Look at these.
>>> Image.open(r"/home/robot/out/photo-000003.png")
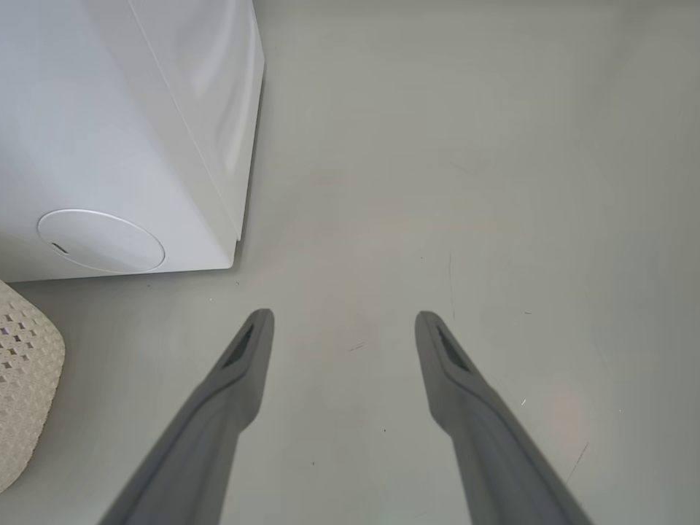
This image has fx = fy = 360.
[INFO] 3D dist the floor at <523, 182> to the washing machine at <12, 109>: 48.1 centimetres.
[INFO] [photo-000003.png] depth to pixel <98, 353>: 35.5 centimetres.
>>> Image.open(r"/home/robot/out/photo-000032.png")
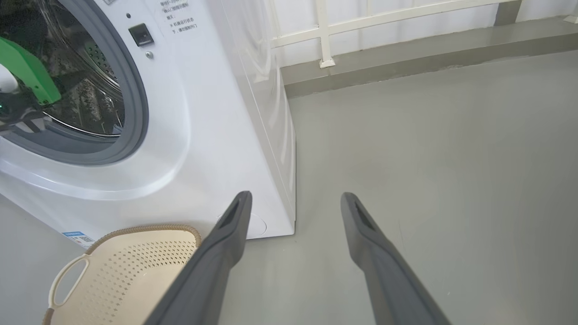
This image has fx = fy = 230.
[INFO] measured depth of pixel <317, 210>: 57.3 centimetres.
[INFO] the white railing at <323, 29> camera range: 89.3 centimetres.
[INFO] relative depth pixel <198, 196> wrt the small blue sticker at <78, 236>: -11.7 centimetres.
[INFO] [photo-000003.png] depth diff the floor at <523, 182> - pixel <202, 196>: 14.6 centimetres.
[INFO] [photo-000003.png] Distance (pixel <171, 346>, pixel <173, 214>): 14.5 centimetres.
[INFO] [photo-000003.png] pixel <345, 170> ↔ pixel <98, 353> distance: 35.0 centimetres.
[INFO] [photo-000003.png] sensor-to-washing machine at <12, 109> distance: 19.8 centimetres.
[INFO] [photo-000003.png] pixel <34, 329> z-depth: 30.2 centimetres.
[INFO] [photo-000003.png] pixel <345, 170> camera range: 46.3 centimetres.
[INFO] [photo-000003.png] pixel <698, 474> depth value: 28.6 centimetres.
